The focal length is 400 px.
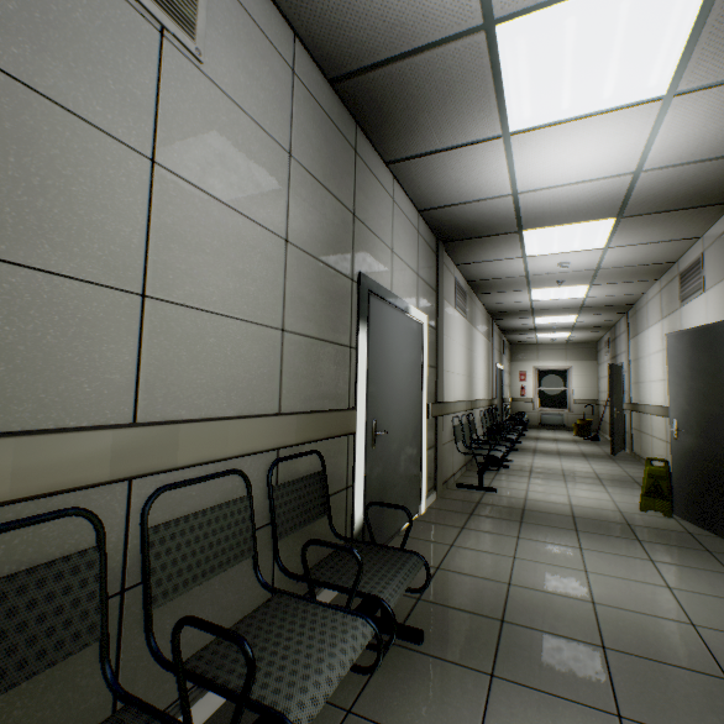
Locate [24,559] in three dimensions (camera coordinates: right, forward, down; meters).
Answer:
(-0.89, 1.03, 0.52)

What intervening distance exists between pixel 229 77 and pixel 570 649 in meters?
3.25

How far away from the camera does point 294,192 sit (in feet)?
7.17

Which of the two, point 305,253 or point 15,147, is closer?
point 15,147

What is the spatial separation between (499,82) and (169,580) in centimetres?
319

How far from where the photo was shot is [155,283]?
1385 mm

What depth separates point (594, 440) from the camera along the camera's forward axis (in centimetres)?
1189

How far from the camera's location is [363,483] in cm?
299

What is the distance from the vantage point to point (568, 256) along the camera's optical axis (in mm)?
5691

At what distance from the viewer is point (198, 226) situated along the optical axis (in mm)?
1563

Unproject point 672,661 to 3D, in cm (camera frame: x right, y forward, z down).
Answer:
(156, 205, 150)

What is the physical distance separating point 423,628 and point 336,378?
4.98ft

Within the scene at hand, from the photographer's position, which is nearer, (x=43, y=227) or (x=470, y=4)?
(x=43, y=227)

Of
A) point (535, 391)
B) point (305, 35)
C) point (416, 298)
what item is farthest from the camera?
point (535, 391)

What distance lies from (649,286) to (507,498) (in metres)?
4.94

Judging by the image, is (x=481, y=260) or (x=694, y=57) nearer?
(x=694, y=57)

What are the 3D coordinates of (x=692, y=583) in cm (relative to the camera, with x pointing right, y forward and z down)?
(236, 291, 158)

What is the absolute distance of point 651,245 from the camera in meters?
5.22

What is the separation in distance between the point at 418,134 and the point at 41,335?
9.52 feet

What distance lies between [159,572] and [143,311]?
0.88 m

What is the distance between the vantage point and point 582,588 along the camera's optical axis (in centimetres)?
278

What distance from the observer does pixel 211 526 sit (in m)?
1.54

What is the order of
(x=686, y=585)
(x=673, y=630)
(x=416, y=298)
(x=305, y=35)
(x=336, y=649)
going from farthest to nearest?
(x=416, y=298) > (x=686, y=585) > (x=673, y=630) > (x=305, y=35) > (x=336, y=649)
